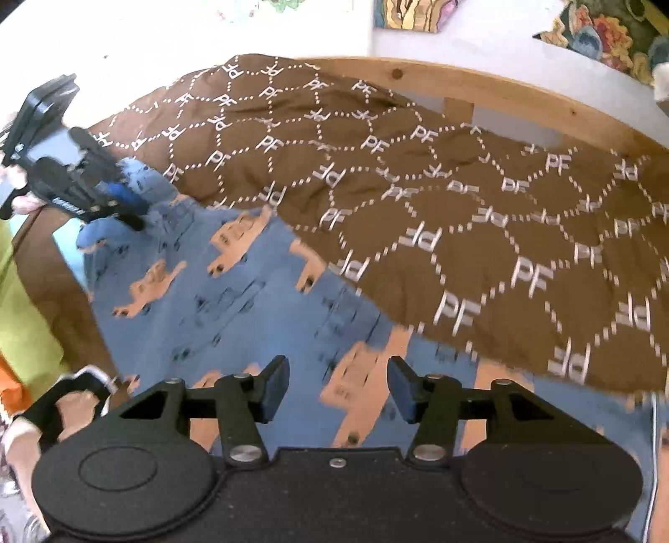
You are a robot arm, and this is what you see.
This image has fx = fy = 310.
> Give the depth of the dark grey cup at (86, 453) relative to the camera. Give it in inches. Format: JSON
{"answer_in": null}
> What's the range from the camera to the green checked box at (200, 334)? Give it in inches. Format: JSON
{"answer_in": null}
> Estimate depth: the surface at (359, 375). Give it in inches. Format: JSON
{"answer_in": 7.9}
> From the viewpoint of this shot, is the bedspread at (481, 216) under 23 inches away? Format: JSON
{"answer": true}
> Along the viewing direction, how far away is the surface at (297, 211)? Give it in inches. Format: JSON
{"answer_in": 13.4}
